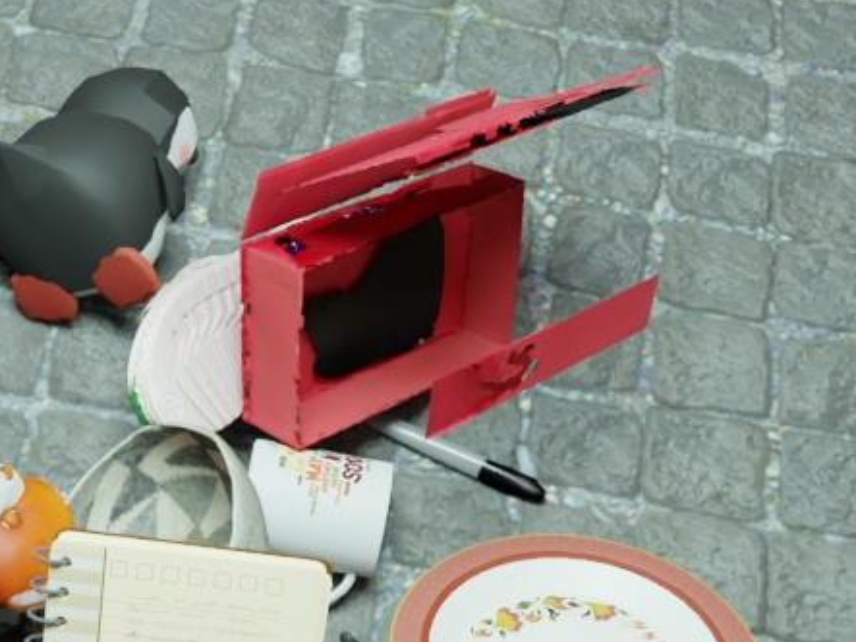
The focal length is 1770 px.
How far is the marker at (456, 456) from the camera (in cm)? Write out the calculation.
Edge pixels: (369, 422), (546, 497)
Physical span parallel to the image plane ≈ 13.1 cm
Span in pixels = √((546 - 369)² + (497 - 422)²) = 192 px
Distance = focal length × physical span / span in pixels = 1770 × 13.1 / 192 = 120.8 cm
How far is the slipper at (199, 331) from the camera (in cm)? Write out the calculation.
Edge pixels: (228, 252), (205, 433)
Physical span parallel to the image plane ≈ 12.3 cm
Span in pixels = √((228 - 205)² + (433 - 252)²) = 182 px
Distance = focal length × physical span / span in pixels = 1770 × 12.3 / 182 = 119.6 cm
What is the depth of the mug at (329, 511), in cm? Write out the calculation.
Edge pixels: (330, 452), (331, 603)
Physical span parallel to the image plane ≈ 9.8 cm
Span in pixels = √((331 - 330)² + (603 - 452)²) = 151 px
Distance = focal length × physical span / span in pixels = 1770 × 9.8 / 151 = 114.9 cm
